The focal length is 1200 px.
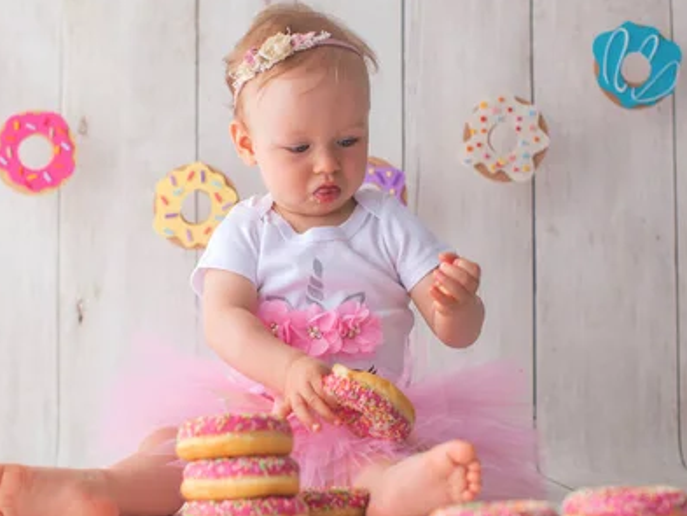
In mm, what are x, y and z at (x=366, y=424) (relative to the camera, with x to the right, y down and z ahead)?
(26, 189, 1372)

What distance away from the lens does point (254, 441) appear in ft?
4.03

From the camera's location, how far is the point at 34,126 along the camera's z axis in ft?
6.67

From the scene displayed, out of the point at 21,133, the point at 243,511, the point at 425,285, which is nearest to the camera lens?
the point at 243,511

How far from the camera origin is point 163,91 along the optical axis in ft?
6.80

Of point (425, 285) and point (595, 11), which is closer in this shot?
point (425, 285)

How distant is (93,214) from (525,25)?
2.68ft

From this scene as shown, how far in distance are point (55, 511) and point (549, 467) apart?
0.98 meters

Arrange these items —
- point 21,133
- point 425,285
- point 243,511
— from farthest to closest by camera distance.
point 21,133 > point 425,285 > point 243,511

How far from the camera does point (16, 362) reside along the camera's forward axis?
2.04m

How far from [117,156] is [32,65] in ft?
0.72

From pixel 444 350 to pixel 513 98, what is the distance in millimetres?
445

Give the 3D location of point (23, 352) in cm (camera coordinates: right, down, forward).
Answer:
(-55, 16, 204)

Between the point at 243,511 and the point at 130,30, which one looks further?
the point at 130,30

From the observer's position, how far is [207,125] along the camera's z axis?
2061 mm

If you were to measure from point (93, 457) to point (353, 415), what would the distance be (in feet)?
2.62

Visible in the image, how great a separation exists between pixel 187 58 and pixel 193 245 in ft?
1.08

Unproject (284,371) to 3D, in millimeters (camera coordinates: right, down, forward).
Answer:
(-73, 139, 1466)

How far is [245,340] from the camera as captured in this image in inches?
60.7

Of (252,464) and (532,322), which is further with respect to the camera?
(532,322)

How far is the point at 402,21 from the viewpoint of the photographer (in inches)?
82.3

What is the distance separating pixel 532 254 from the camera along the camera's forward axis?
2069 millimetres

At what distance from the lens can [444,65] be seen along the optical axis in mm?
2086
